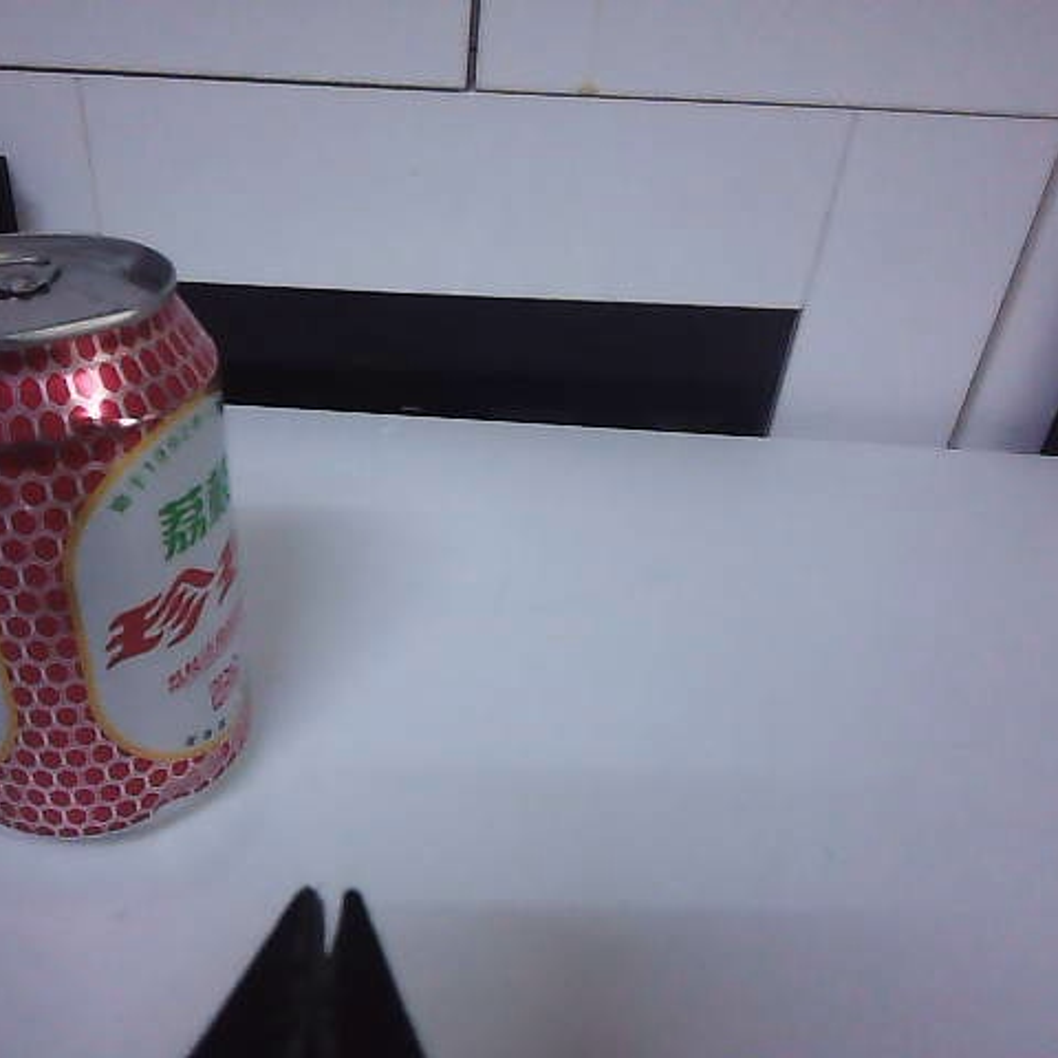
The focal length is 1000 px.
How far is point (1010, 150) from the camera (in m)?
0.329
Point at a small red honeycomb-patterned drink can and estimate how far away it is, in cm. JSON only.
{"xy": [42, 541], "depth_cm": 16.8}
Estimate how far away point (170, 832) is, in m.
0.217
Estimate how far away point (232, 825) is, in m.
0.218
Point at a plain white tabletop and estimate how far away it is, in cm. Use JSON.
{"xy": [627, 664], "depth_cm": 26.8}
